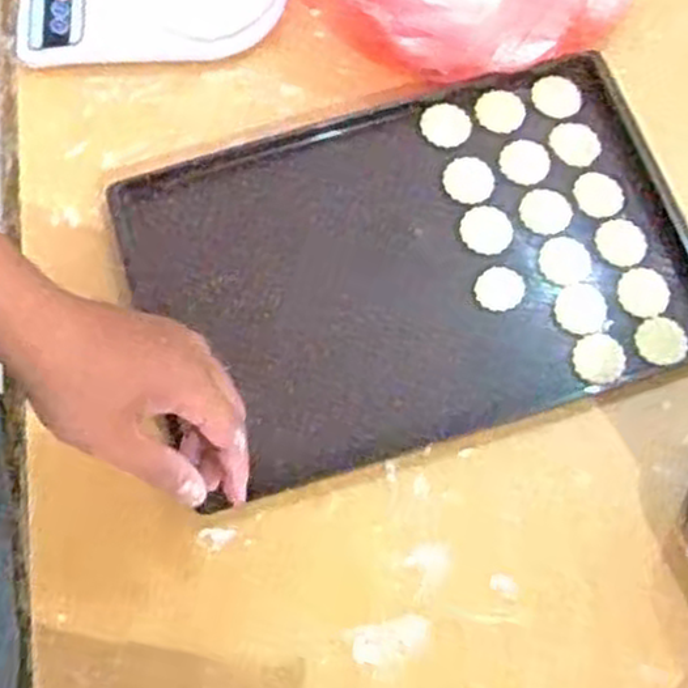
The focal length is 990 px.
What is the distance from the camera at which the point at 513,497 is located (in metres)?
0.642

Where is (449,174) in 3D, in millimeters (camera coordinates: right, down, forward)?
(75, -120, 705)

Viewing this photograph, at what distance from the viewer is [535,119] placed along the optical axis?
0.724 m

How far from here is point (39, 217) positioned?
2.232 feet

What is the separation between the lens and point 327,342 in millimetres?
674

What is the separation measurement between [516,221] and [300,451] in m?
0.220

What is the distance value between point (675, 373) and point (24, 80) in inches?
19.58

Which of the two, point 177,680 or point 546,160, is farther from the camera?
point 546,160

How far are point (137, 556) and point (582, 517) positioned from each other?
281 millimetres

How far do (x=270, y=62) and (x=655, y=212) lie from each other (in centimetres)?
29.8

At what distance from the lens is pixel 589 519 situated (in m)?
0.640

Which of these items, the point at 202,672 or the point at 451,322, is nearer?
the point at 202,672

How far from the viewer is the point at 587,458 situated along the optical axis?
25.53 inches

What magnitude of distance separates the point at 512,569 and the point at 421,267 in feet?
0.680

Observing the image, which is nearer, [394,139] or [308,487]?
[308,487]

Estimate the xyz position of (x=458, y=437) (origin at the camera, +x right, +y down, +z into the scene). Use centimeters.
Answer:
(7.4, 6.1, 65.2)

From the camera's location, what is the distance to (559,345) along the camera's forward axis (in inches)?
26.41

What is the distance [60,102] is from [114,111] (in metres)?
0.040

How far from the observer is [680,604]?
0.628 meters

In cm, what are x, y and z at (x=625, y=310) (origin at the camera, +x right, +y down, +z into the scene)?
(19.1, -2.3, 68.4)

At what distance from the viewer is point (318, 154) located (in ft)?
2.336
